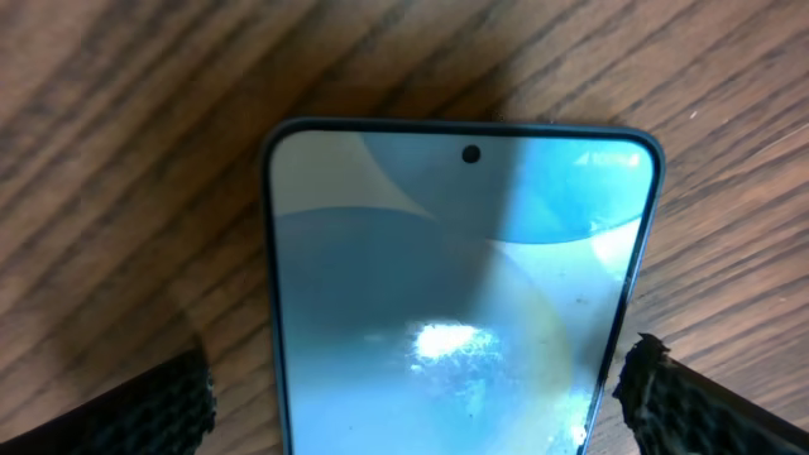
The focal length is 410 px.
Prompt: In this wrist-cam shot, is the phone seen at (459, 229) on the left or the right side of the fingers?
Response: right

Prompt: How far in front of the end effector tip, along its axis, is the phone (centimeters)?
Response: around 0.5 centimetres

